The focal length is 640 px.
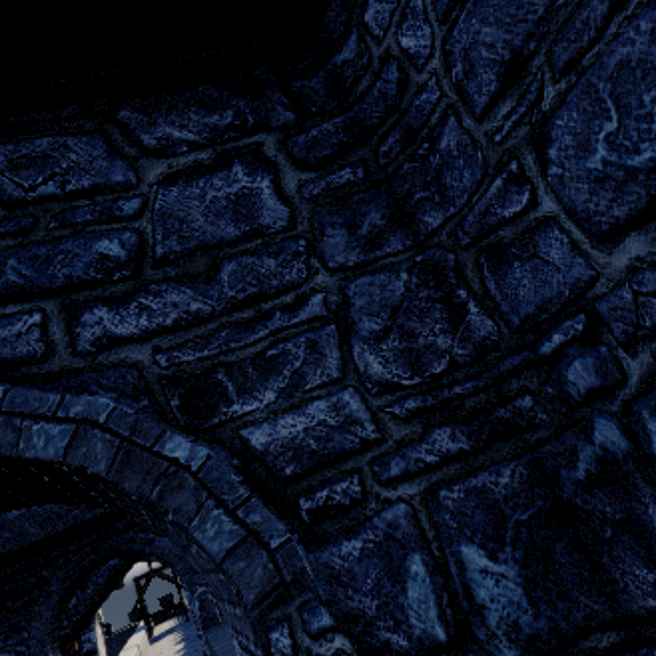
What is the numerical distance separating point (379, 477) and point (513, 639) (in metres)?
0.87

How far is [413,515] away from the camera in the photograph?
10.6 feet

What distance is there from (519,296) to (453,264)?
0.44 m

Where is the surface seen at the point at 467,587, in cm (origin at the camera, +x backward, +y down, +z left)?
(-317, 114, -62)

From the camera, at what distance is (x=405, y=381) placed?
3.43m

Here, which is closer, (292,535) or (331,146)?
(292,535)

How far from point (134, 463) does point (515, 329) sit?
75.0 inches

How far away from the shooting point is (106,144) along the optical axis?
3.51 m

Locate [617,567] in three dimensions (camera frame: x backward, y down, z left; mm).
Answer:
(-3124, 1021, -1271)

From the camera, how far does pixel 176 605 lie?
65.4 m

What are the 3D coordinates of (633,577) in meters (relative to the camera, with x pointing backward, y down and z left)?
(-3.08, 1.04, -1.32)

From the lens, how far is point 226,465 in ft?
9.97

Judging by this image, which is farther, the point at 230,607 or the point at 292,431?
the point at 230,607

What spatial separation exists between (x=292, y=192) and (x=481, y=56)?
1.36m

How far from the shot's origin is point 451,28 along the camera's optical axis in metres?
2.85

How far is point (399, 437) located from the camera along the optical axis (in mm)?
3330

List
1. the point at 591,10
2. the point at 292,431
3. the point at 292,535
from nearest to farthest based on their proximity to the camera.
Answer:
the point at 591,10, the point at 292,535, the point at 292,431

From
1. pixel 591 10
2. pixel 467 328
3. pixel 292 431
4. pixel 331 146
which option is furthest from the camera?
pixel 331 146

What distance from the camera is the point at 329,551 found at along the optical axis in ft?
10.1

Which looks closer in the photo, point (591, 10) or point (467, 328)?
point (591, 10)

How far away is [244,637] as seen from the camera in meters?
3.53

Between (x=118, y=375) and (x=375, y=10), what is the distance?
239 centimetres

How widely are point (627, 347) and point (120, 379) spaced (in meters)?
2.24
